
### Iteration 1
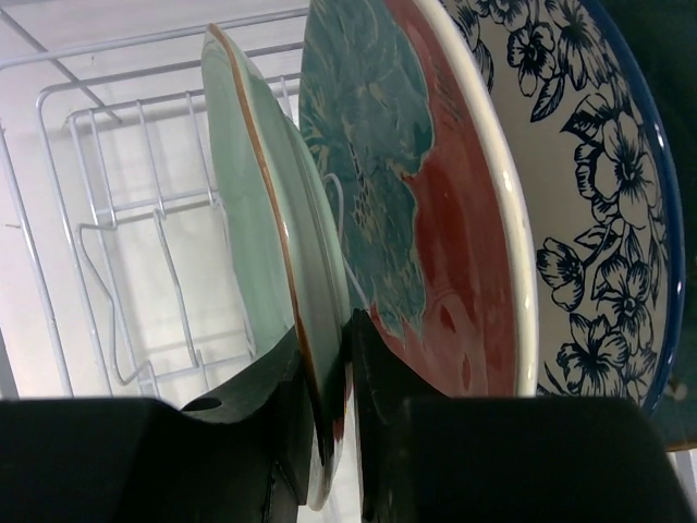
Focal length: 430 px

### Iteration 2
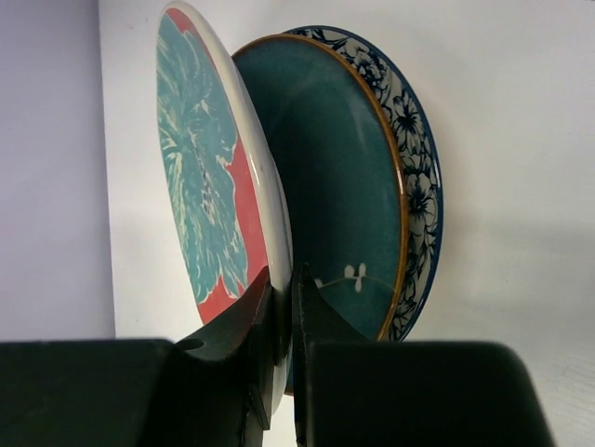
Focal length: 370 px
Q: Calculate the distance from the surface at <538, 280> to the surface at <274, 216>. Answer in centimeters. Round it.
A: 14
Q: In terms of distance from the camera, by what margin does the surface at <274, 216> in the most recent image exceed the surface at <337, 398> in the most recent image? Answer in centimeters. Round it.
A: 9
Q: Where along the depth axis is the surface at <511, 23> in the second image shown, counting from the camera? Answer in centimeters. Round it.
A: 17
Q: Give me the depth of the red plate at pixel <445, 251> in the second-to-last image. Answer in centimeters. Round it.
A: 15
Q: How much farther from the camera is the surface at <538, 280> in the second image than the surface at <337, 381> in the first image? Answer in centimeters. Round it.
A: 6
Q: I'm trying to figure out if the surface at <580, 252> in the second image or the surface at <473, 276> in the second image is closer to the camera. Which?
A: surface at <580, 252> in the second image
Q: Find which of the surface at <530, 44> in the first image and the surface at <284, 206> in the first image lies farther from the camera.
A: surface at <530, 44> in the first image
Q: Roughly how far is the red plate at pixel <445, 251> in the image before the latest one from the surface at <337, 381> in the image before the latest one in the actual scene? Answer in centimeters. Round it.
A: 6
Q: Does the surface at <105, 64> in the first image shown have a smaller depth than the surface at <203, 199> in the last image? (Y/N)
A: N
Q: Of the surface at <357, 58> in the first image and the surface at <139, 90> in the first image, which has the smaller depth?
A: surface at <357, 58> in the first image
